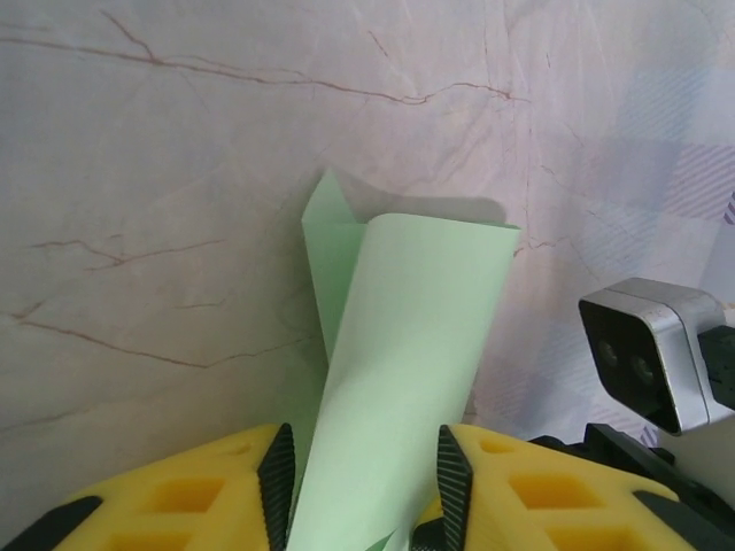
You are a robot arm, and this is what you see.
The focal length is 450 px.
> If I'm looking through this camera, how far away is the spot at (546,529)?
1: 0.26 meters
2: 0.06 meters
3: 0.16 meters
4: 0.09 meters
2
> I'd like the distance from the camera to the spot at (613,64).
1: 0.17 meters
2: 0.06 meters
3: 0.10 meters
1
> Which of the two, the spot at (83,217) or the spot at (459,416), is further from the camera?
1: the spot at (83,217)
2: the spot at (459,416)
2
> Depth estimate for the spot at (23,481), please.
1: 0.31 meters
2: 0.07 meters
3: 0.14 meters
2
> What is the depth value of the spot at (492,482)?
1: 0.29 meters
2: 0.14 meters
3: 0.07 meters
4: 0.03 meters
3
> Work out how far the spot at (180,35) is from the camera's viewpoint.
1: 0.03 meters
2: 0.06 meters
2
